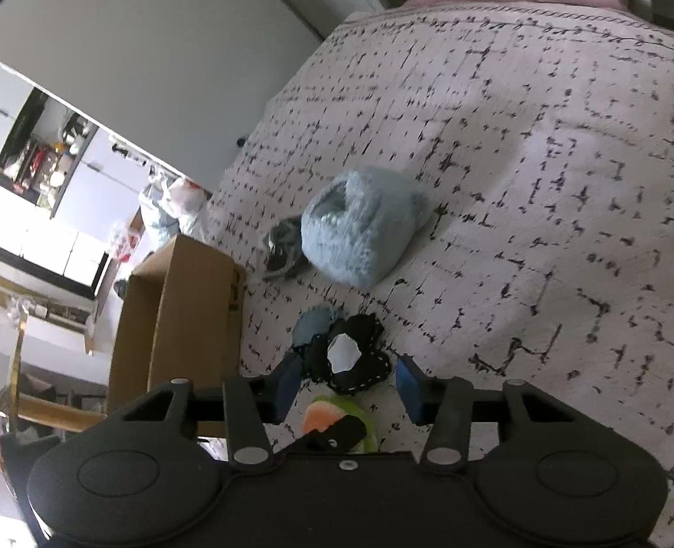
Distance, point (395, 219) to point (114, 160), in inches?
99.4 in.
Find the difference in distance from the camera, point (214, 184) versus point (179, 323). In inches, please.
43.3 in.
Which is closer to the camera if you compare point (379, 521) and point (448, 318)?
Point (379, 521).
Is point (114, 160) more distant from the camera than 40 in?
Yes.
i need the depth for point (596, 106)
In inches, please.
6.7 in.
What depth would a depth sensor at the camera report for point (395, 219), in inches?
8.3 in.
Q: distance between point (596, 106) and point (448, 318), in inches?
8.3 in.
